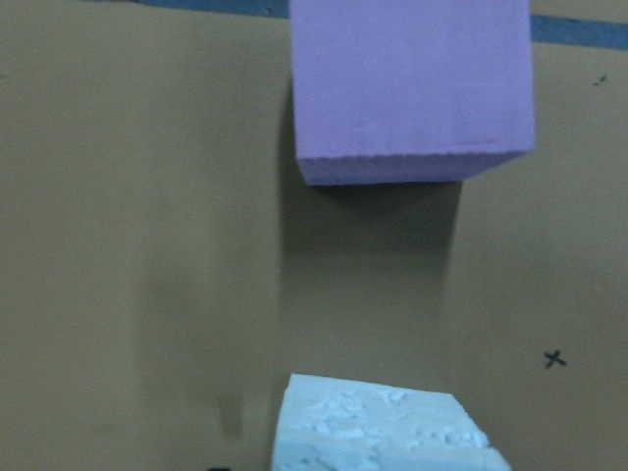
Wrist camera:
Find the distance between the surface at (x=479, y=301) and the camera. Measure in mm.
186

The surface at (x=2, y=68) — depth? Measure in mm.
191

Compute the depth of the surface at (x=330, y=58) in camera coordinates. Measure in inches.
5.1

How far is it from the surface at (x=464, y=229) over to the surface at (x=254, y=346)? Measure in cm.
9.9

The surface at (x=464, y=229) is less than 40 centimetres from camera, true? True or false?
true

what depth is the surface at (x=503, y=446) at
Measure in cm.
18.5

